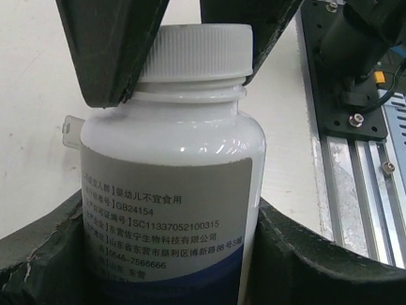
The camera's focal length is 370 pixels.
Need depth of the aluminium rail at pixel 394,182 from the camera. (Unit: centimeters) 36.6 cm
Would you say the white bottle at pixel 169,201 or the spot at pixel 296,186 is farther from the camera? the spot at pixel 296,186
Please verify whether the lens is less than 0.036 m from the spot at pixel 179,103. no
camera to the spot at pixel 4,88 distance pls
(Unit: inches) 12.6 in
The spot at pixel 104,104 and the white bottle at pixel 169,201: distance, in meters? 0.026 m
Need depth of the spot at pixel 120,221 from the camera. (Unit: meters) 0.086 m
